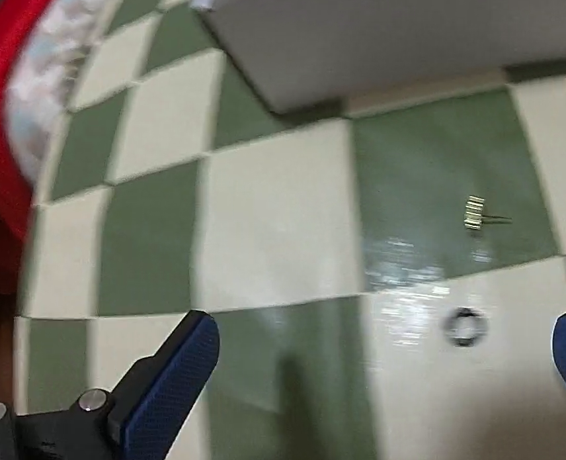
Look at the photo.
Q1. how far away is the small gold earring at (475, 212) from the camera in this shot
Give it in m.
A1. Looks like 0.132 m.

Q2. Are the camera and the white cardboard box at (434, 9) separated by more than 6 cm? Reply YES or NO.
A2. YES

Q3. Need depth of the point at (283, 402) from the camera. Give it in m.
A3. The point at (283, 402) sits about 0.145 m away.

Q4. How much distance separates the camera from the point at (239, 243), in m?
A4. Around 0.176 m.

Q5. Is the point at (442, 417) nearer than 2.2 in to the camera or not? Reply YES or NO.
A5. NO

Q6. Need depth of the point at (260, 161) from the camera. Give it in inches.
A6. I'd say 7.3 in.

